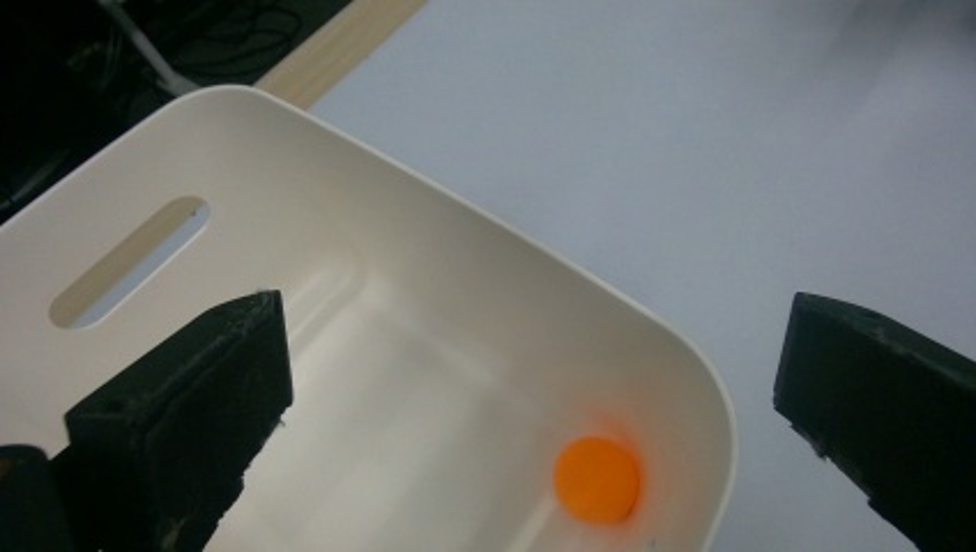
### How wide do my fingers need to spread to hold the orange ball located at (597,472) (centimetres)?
4.2

